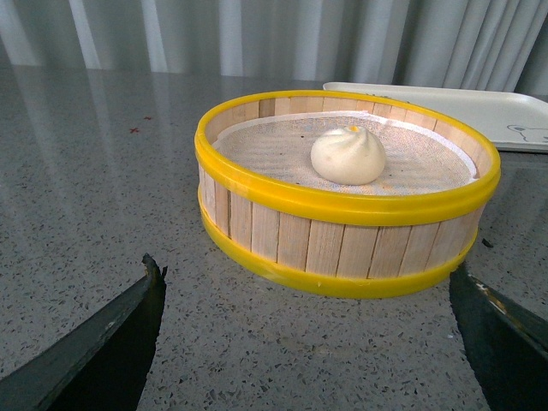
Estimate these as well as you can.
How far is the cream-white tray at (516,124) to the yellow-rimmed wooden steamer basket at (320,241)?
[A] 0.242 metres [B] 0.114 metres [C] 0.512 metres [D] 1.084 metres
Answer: C
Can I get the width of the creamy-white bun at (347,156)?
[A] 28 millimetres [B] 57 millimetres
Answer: B
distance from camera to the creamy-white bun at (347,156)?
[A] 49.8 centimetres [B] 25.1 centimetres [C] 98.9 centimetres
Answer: B
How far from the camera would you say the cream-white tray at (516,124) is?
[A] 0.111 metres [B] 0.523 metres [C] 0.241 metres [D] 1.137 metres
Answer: B
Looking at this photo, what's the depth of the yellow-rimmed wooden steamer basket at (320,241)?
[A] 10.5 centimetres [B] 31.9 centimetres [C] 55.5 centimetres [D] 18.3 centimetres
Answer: D
